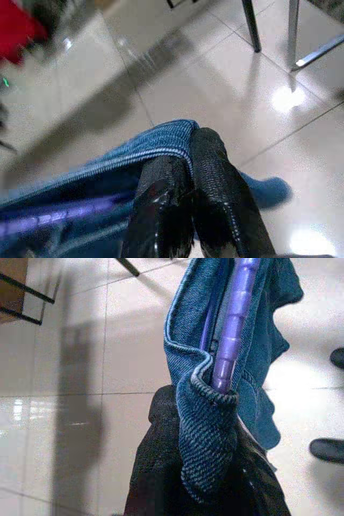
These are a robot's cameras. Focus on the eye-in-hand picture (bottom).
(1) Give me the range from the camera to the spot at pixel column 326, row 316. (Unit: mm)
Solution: Approximately 670 millimeters
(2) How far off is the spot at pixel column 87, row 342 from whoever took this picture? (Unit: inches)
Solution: Approximately 41.5 inches
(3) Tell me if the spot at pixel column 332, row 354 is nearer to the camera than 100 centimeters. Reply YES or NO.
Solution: YES
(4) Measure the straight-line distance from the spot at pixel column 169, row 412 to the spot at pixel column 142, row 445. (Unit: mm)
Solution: Approximately 13 millimeters
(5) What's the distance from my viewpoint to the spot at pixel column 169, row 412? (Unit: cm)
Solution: Approximately 7.0 centimeters
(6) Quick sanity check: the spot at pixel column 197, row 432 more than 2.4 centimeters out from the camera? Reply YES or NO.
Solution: YES
